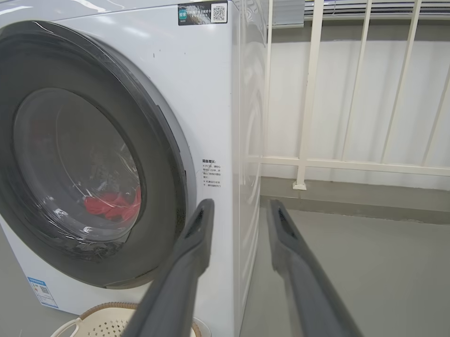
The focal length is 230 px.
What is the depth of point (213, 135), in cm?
34.9
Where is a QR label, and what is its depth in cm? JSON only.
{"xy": [202, 12], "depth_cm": 29.0}
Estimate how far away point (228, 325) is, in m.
0.51
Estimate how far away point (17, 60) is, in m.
0.33
